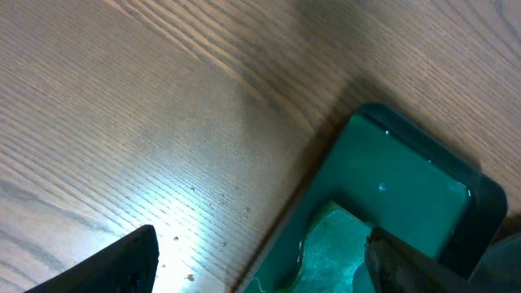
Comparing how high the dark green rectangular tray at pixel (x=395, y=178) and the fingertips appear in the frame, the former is higher.
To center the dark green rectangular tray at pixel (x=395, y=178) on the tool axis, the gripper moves 5.7 inches to the right and 3.3 inches down.
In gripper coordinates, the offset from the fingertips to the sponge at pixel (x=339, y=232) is 2.9 inches to the right, 4.3 inches down and 4.6 inches forward.
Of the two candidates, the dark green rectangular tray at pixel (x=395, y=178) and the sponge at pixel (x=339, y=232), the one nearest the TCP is the sponge.
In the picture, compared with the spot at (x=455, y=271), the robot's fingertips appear higher.
